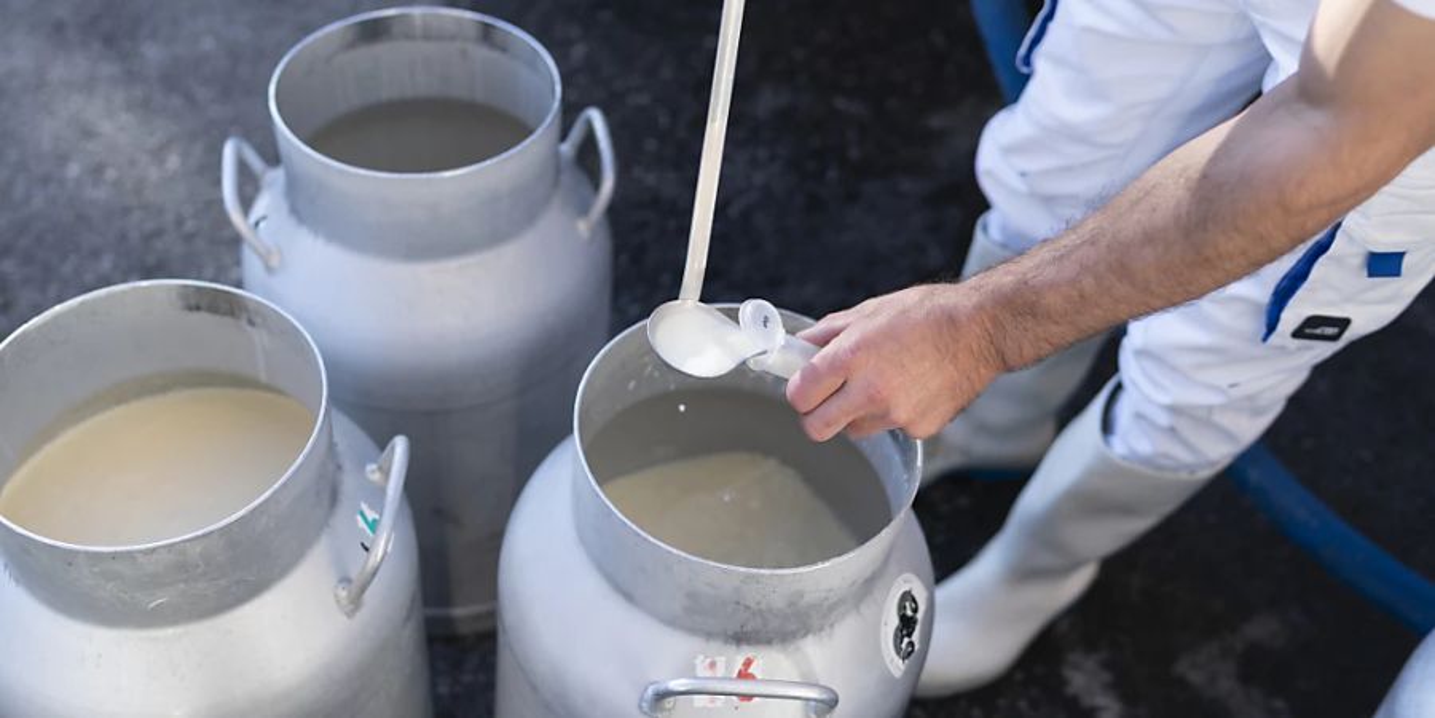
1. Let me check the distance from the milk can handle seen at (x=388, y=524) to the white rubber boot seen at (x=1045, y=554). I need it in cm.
Roughly 59 cm.
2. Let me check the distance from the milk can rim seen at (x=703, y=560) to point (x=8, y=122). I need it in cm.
Roughly 113 cm.
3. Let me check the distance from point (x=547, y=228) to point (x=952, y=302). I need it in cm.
Roughly 38 cm.
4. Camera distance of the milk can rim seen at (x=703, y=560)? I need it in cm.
123 cm, roughly.
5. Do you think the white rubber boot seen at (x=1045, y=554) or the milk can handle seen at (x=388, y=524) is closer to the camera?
The milk can handle, it seems.
